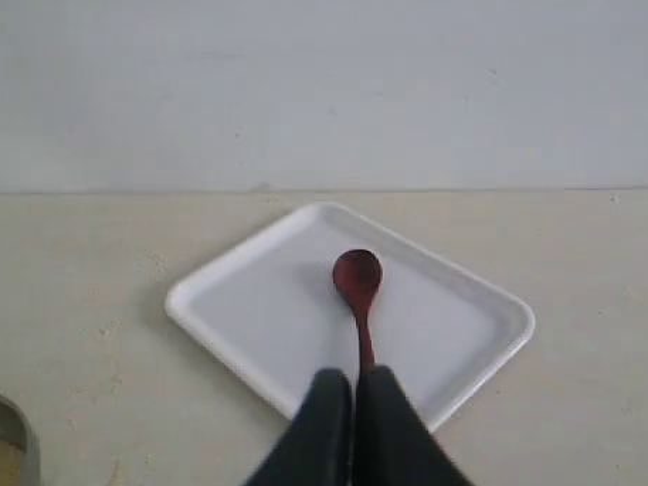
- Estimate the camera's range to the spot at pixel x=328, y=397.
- 4.1 inches
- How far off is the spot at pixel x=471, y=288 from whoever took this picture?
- 22.2 inches
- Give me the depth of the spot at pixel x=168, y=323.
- 23.0 inches
